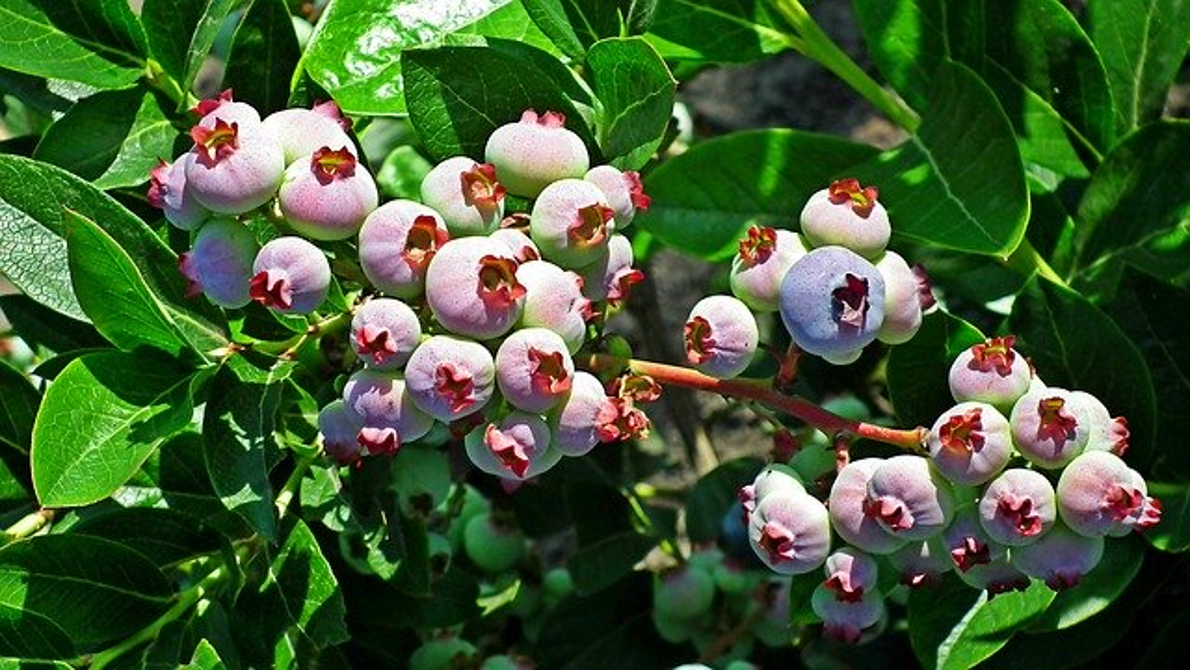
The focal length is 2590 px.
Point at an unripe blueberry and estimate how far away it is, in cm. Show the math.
Position in the image: (832, 302)
Opposite edges: (826, 248), (839, 356)
Size in pixels = √((839 - 826)² + (356 - 248)²) = 109 px
True size ≈ 1.2 cm
Distance = focal length × true size / size in pixels = 2590 × 1.2 / 109 = 28.5 cm
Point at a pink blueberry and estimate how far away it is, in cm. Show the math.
Position in the image: (536, 153)
Opposite edges: (484, 157), (586, 149)
Size in pixels = √((586 - 484)² + (157 - 149)²) = 102 px
True size ≈ 1.2 cm
Distance = focal length × true size / size in pixels = 2590 × 1.2 / 102 = 30.5 cm
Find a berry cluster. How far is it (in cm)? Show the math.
Position in the image: (428, 276)
Opposite edges: (166, 164), (646, 393)
Size in pixels = √((646 - 166)² + (393 - 164)²) = 532 px
True size ≈ 5.9 cm
Distance = focal length × true size / size in pixels = 2590 × 5.9 / 532 = 28.7 cm
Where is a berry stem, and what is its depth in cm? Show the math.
Position in the image: (768, 399)
Opposite edges: (594, 354), (925, 440)
Size in pixels = √((925 - 594)² + (440 - 354)²) = 342 px
True size ≈ 4.0 cm
Distance = focal length × true size / size in pixels = 2590 × 4.0 / 342 = 30.3 cm
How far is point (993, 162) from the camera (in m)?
0.337
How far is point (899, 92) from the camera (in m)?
0.378
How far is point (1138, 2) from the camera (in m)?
0.370
